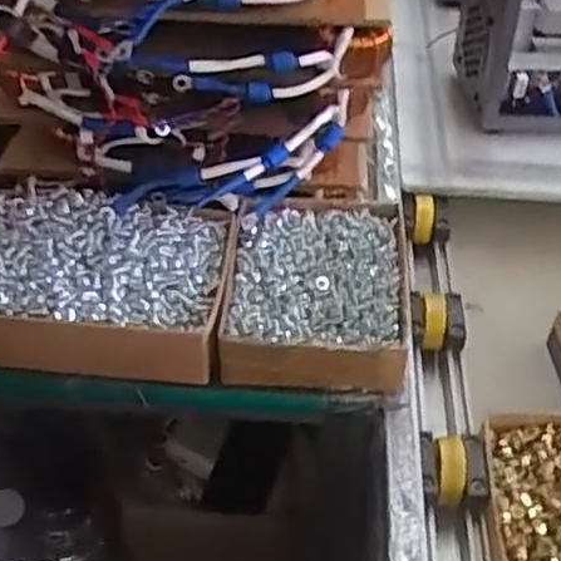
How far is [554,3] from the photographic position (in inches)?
33.42

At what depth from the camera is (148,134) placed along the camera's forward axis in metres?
0.64

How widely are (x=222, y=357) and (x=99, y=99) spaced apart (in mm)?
232

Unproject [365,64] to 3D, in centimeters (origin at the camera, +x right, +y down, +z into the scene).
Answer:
(6.5, -16.5, 61.2)

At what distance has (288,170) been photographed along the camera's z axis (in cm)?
65.0

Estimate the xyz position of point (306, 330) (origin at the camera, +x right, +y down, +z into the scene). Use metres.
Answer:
(0.020, 0.037, 0.584)

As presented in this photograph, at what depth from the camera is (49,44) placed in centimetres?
59.7

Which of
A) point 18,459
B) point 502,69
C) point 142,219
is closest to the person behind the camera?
point 142,219

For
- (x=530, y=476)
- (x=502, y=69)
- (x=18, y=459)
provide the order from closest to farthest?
(x=530, y=476)
(x=502, y=69)
(x=18, y=459)

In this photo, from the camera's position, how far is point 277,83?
58.4 cm

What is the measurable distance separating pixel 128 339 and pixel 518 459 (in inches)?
11.40

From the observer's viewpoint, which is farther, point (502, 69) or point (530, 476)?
point (502, 69)

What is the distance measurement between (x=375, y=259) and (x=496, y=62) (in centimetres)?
31.3

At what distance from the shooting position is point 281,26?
0.59m

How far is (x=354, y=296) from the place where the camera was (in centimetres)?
60.8

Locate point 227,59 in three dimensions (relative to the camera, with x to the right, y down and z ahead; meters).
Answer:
(-0.037, -0.157, 0.573)

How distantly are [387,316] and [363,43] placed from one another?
20.6 cm

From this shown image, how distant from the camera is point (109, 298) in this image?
567 mm

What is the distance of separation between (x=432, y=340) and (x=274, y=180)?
0.19m

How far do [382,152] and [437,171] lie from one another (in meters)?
0.06

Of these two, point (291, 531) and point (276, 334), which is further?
point (291, 531)

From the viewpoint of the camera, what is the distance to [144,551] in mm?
868

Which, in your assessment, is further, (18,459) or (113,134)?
(18,459)
